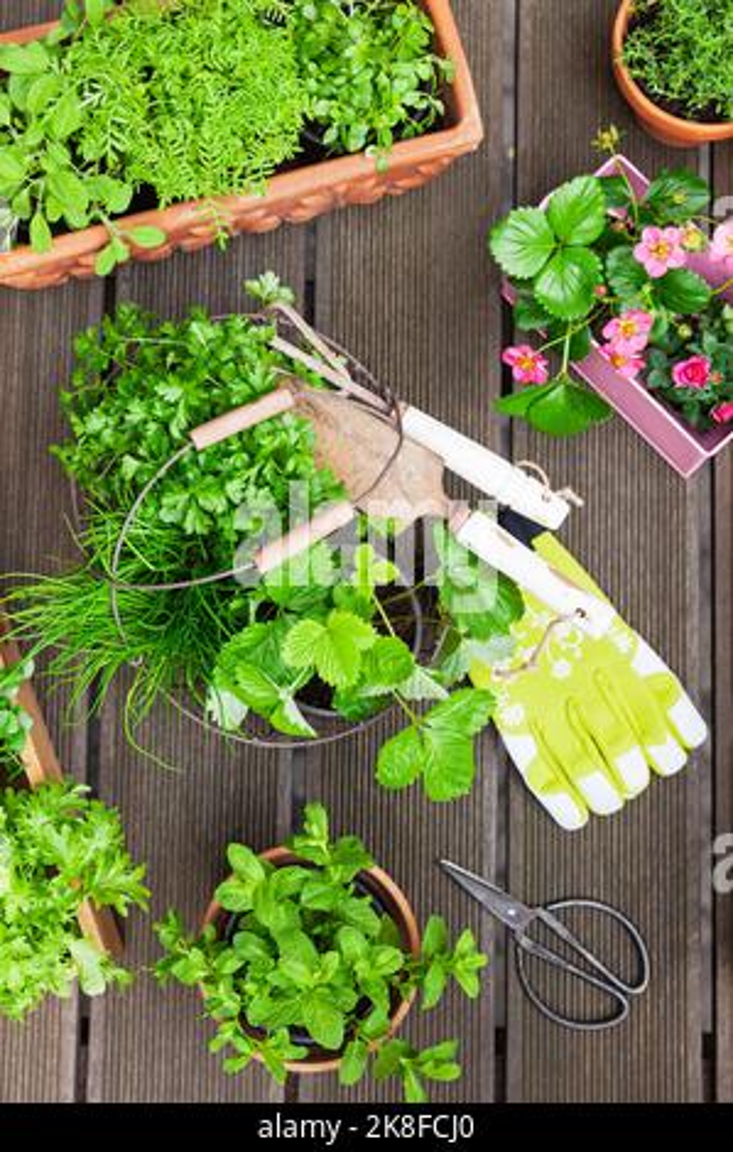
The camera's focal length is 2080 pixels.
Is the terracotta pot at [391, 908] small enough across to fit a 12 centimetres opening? No
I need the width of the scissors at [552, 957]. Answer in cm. Approximately 9 centimetres
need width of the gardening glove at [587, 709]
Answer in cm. Approximately 14 centimetres
